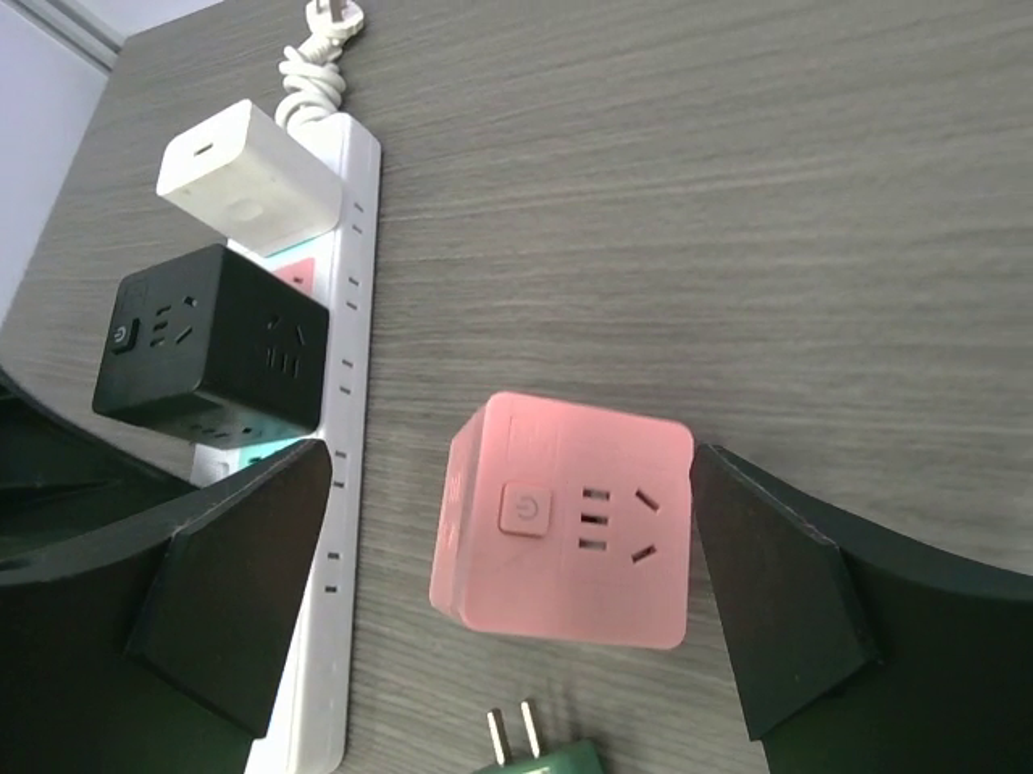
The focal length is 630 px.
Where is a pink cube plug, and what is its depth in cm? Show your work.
Position in the image: (567, 515)
Edge pixels: (554, 639), (583, 405)
Apparent span = sqrt((583 - 554)**2 + (639 - 405)**2) = 236 px
True span ~ 5.8 cm
Depth = focal length * true span / apparent span = 630 * 5.8 / 236 = 15.5 cm
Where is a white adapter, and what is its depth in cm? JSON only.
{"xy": [249, 187], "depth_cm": 26.2}
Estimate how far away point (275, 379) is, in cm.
24.1
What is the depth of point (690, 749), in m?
0.19
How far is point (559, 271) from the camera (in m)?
0.27
